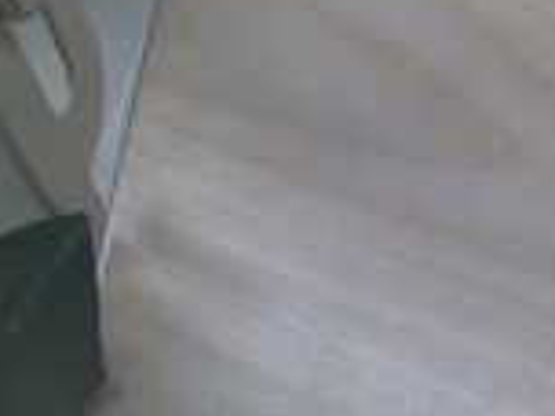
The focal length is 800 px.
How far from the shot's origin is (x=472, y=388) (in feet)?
0.329

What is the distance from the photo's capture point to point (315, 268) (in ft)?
0.361

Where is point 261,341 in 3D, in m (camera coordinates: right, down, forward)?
(-0.002, 0.018, 0.105)

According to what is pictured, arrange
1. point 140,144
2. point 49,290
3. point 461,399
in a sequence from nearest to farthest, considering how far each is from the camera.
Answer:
1. point 49,290
2. point 461,399
3. point 140,144

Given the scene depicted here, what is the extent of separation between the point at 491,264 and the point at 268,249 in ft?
0.102

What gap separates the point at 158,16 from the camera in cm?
13.4

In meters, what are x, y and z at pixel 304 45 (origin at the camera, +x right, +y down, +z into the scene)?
(0.005, -0.026, 0.129)

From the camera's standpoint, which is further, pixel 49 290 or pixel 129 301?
pixel 129 301

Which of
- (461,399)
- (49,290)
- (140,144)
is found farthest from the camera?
(140,144)

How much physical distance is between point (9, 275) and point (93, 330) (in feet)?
0.049

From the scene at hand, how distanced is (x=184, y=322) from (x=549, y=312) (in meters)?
0.049

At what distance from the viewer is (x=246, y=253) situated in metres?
0.112

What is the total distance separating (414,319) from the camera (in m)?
0.105

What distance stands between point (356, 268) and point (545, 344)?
1.07 inches

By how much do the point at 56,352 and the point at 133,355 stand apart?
0.027 m

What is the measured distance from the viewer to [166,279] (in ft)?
0.363

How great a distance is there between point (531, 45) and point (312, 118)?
0.038 metres

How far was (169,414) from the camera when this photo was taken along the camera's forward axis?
10.2 cm

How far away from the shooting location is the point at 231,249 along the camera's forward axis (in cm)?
11.2

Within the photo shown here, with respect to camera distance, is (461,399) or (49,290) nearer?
(49,290)

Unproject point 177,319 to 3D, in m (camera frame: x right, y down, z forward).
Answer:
(-0.013, 0.015, 0.108)

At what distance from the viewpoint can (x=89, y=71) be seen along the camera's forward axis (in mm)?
101
